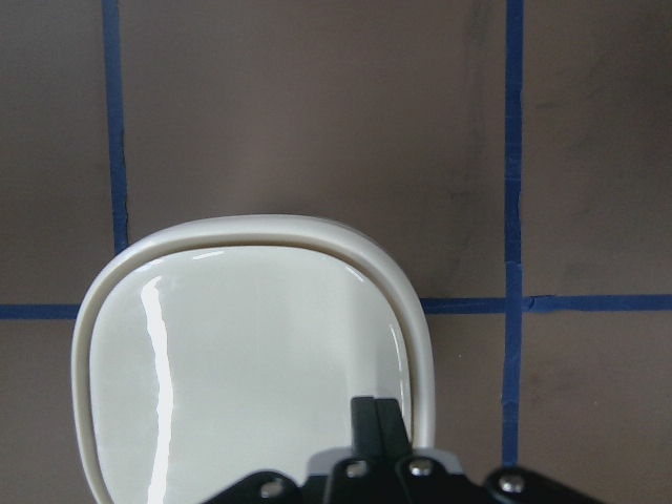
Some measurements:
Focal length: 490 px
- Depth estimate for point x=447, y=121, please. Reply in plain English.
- Looking through the camera, point x=447, y=121 is about 29.0 cm away.
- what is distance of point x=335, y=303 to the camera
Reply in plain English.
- From the lens, point x=335, y=303 is about 16.9 cm away.
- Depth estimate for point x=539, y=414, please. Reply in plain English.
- The depth of point x=539, y=414 is 30.5 cm.
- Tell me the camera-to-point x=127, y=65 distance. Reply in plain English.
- From the lens, point x=127, y=65 is about 29.4 cm away.
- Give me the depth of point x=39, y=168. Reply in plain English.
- Point x=39, y=168 sits 30.2 cm from the camera.
